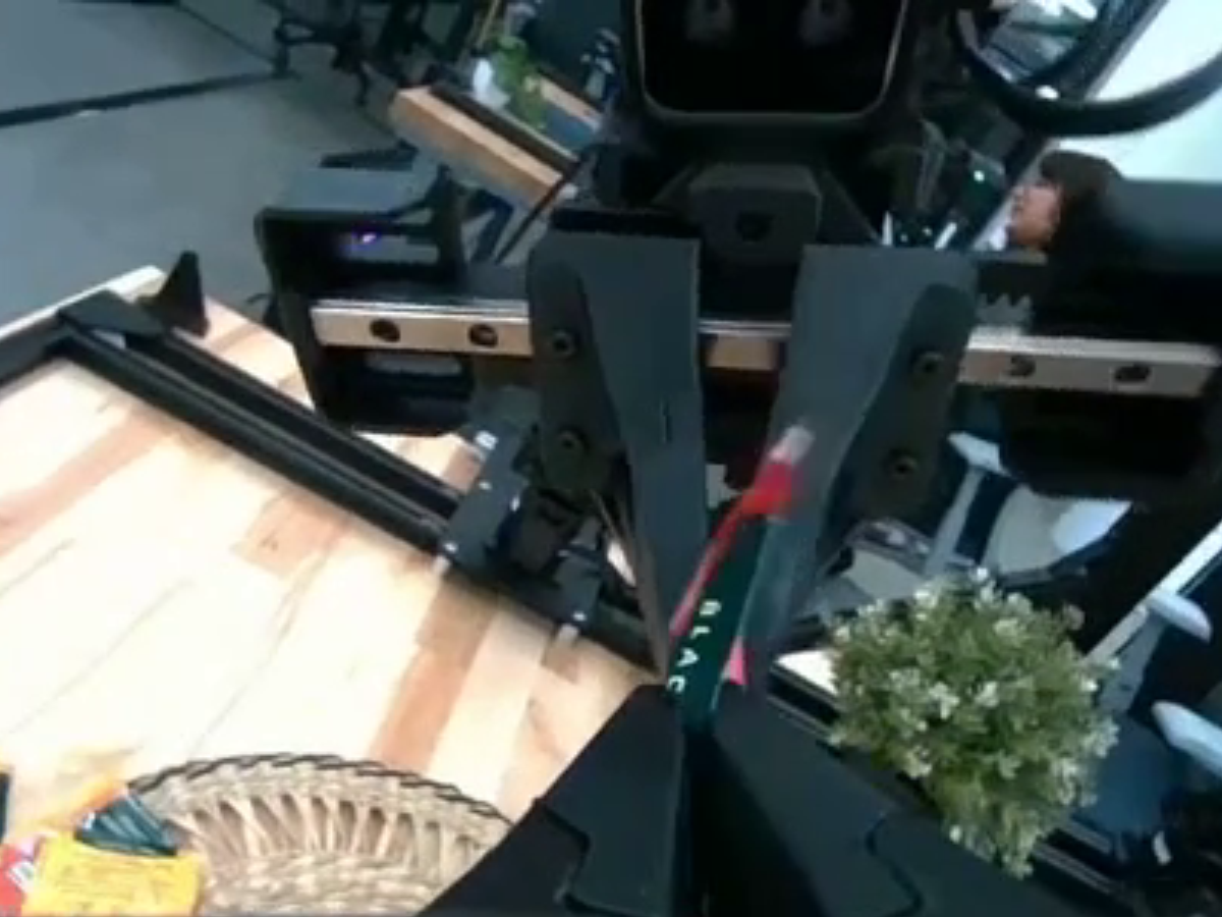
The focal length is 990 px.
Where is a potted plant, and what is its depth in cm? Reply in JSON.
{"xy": [966, 683], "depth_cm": 61.7}
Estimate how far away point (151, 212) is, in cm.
278.5
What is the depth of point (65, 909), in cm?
39.6
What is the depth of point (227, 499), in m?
0.674
